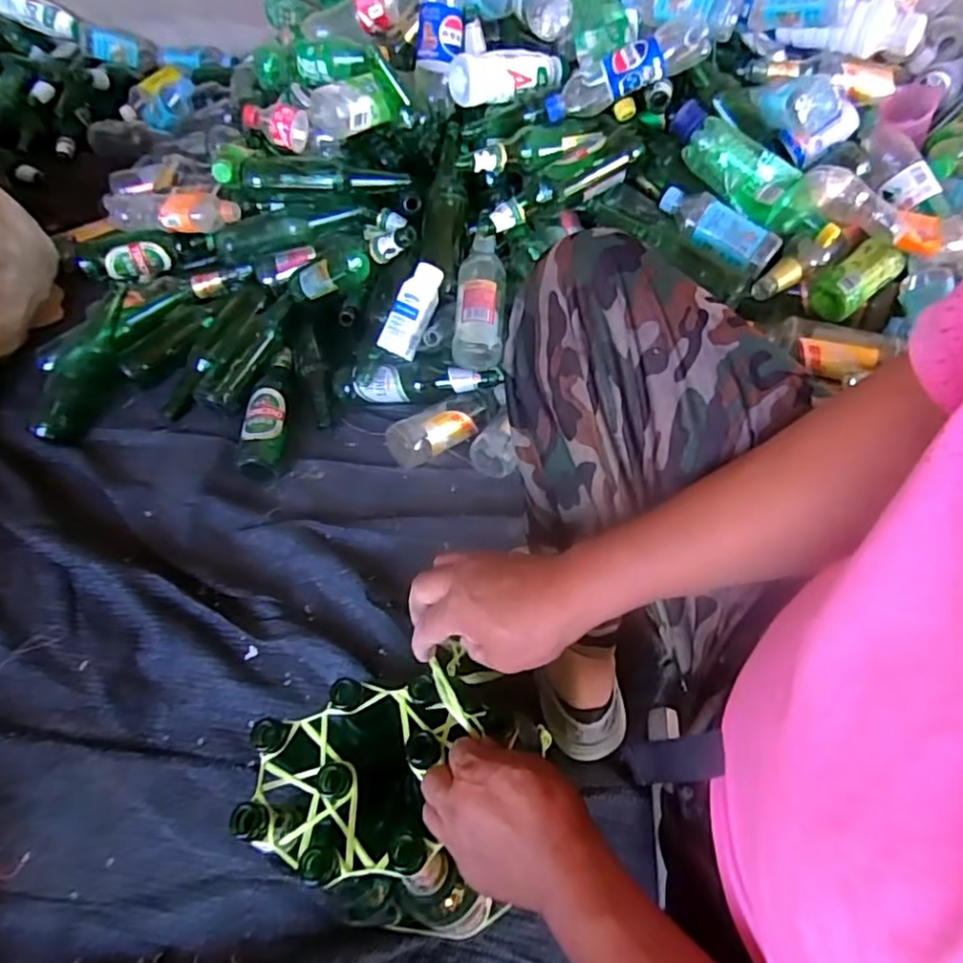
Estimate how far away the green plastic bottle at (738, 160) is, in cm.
86.0
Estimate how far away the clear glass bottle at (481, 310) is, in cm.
90.5
